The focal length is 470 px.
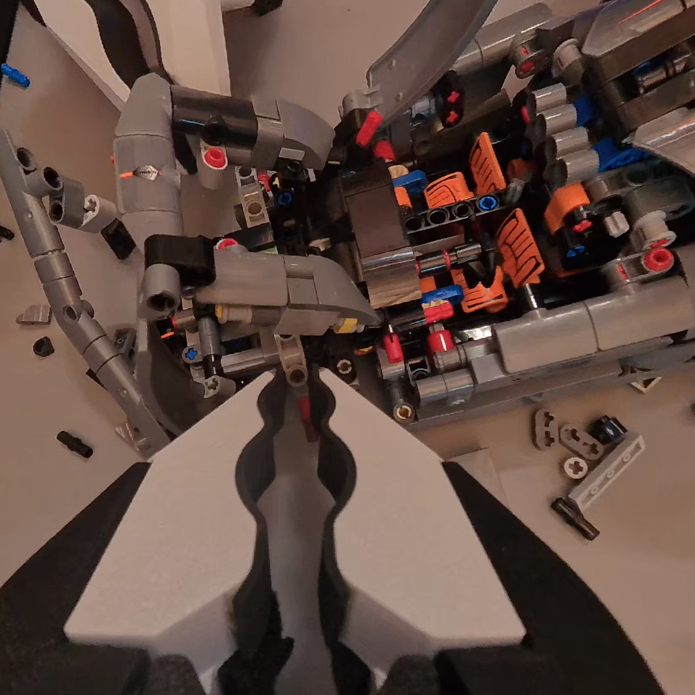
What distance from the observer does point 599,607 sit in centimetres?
6.7

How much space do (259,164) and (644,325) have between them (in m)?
0.119

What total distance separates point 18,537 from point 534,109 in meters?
0.240

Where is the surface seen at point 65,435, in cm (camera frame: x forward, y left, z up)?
(18.1, 12.0, -3.7)

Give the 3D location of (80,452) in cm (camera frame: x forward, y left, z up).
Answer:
(17.8, 11.2, -4.4)

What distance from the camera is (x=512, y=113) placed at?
17.1 centimetres

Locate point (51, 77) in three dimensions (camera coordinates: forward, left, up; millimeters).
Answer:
(260, 161, 142)

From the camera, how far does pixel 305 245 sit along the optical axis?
16.6 centimetres

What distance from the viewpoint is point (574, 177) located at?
5.70 inches

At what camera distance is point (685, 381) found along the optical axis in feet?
0.600

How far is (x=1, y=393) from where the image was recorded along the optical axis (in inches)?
7.68

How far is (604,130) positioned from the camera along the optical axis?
0.149 metres

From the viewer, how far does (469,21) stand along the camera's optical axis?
14.9cm

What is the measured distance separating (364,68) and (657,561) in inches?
9.44

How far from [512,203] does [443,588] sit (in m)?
0.131

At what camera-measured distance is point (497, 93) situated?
178 millimetres
